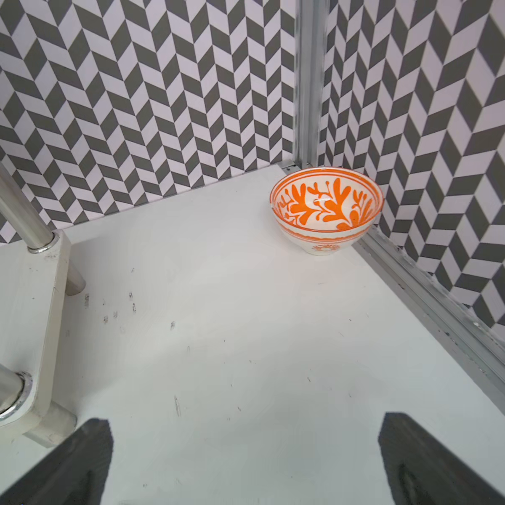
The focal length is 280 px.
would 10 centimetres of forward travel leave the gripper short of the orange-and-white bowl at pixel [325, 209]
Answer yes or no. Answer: yes
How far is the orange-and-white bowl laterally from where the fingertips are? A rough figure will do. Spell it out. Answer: right twelve centimetres
